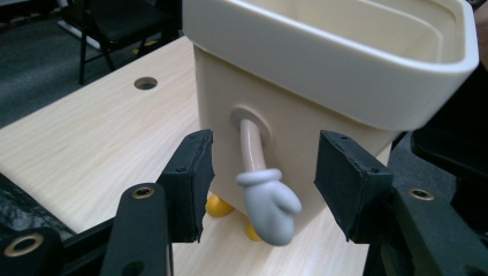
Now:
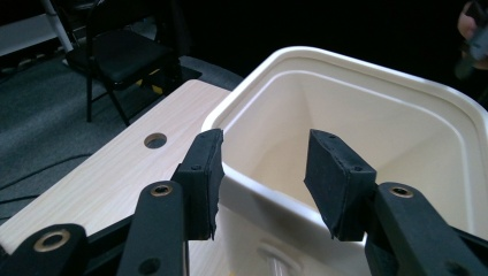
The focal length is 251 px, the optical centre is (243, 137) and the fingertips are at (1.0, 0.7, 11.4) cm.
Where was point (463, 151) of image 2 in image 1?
[440, 45]
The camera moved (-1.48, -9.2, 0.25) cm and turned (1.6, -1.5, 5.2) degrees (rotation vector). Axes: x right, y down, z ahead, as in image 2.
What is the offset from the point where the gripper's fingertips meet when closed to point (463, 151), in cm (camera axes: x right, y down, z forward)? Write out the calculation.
Match in image 1: (440, 45)
Lens distortion: small
Without the rotation = (440, 45) rotated by (-1.6, 1.5, -5.2) degrees = (440, 33)
Shift in y = 33 - 151 = -118 px
Pixels from centre = 33 - 137 = -104 px
Depth = (focal length * move down - pixels from centre * move ahead) / shift = (251 * (-9.2) - (-104) * 0.25) / (-118) = (-2309.2 - (-26)) / (-118) = -2283.2 / (-118) = 19.3 cm
Right of the camera ≈ 17.1 cm
Down from the camera ≈ 1.0 cm
From the fingertips = (right, down, depth) - fingertips = (17.1, 1.0, 19.3) - (1.0, 0.7, 11.4) = (16.1, 0.3, 7.9) cm
Between the fingers? no
